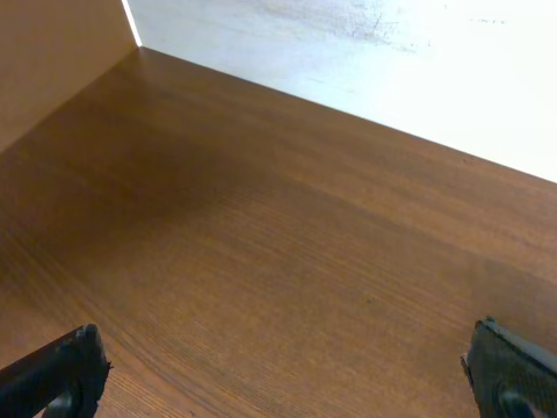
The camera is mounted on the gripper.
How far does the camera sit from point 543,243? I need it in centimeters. Approx. 41.9 cm
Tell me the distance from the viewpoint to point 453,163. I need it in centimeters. Approx. 49.3 cm
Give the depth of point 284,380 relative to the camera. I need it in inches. Approx. 13.7 in
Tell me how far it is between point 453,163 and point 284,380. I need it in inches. Approx. 13.7 in
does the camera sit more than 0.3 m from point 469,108 Yes
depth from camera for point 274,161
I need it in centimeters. Approx. 50.6 cm
